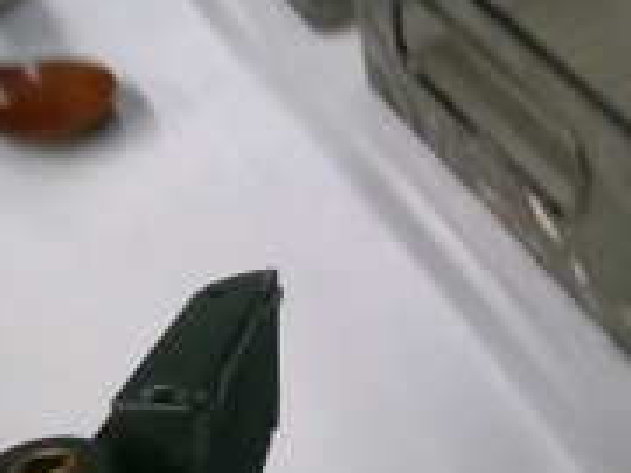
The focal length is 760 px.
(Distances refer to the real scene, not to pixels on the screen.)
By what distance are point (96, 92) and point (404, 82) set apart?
11.2 cm

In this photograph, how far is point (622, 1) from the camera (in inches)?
11.22

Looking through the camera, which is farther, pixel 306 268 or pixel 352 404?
pixel 306 268

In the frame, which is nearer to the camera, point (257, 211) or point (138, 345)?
point (138, 345)

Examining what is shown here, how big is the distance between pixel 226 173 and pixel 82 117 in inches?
2.15

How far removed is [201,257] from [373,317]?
0.061 m

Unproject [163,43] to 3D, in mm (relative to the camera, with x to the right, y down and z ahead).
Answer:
(-60, -77, 318)

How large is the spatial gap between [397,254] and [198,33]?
0.140 metres

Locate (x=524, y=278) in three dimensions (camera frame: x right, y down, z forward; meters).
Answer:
(0.062, 0.012, 0.222)

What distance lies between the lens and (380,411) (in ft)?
0.677

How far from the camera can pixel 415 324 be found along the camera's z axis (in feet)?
0.722

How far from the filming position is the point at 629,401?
19.4 centimetres

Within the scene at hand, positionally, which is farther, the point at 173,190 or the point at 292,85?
the point at 292,85

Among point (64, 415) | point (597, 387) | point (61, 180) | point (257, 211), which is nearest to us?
point (597, 387)

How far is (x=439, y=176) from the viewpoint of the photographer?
0.821 ft

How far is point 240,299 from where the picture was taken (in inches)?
3.62

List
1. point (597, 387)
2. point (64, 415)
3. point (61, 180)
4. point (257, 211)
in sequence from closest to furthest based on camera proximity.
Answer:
1. point (597, 387)
2. point (64, 415)
3. point (257, 211)
4. point (61, 180)

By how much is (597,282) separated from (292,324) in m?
0.089

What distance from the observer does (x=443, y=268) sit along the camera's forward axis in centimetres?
22.9

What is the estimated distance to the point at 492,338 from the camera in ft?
0.697

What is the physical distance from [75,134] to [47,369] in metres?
0.097

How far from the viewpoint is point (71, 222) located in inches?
10.59

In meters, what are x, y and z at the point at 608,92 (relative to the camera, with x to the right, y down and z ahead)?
(0.102, -0.050, 0.260)
